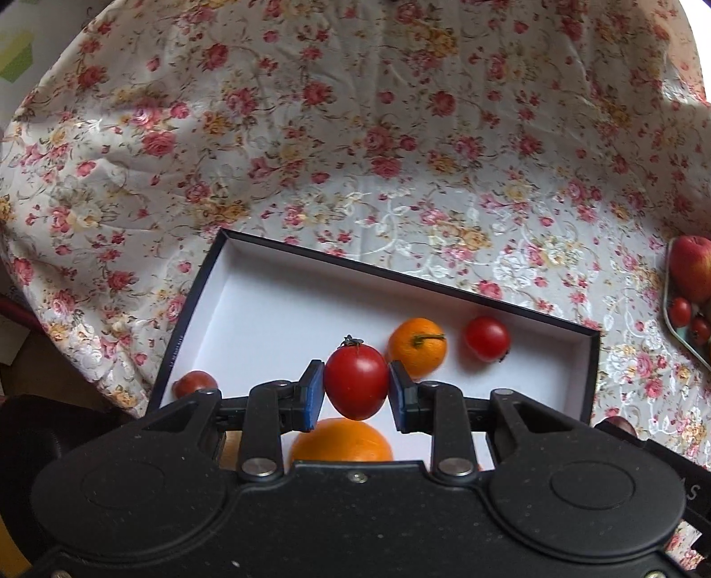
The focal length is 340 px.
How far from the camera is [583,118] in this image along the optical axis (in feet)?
0.86

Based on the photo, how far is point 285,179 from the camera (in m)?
0.31

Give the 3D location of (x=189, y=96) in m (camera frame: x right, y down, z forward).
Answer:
(-0.137, -0.158, 0.217)

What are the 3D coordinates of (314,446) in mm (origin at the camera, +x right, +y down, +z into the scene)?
(-24, 93, 181)

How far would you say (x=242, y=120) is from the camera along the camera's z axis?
0.859ft

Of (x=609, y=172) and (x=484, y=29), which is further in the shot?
(x=609, y=172)

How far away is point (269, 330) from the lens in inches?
10.38

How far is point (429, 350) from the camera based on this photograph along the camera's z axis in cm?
22.1

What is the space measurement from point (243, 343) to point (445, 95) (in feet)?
0.94

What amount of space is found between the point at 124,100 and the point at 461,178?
12.72 inches

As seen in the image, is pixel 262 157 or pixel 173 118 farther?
pixel 262 157

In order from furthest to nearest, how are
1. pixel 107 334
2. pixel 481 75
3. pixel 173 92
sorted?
pixel 107 334
pixel 481 75
pixel 173 92

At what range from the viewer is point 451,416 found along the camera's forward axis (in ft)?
0.26

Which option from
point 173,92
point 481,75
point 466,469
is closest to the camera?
point 466,469

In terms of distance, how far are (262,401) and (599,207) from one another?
0.40 meters

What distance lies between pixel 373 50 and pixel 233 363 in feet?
0.94

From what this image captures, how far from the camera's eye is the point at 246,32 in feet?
0.68

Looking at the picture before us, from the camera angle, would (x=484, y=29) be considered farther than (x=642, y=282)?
No

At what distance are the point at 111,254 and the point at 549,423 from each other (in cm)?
32.0

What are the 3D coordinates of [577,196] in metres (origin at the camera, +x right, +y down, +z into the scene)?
(0.251, -0.105, 0.309)

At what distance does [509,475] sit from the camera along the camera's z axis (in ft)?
0.17

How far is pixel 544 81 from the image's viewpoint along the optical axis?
0.25 meters

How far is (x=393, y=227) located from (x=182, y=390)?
22.8 cm
